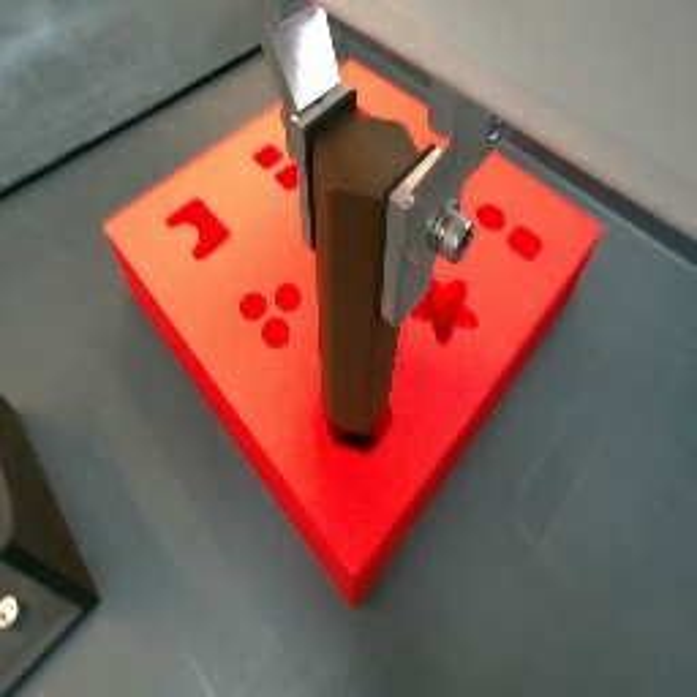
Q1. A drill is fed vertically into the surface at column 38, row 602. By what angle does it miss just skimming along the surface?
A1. about 86°

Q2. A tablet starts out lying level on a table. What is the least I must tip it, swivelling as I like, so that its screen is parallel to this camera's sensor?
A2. about 36°

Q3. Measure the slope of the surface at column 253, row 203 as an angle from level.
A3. about 0°

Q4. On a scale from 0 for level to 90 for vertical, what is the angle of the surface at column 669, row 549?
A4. about 0°

